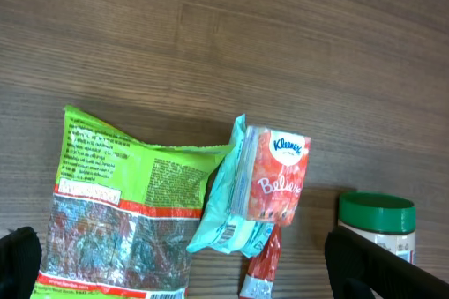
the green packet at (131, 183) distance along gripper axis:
12.1 cm.
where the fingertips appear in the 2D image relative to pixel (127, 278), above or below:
Above.
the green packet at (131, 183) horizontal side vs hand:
Left.
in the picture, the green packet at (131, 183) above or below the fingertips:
Above.
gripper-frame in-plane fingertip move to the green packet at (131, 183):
Left by 4.2 cm and down by 6.0 cm.
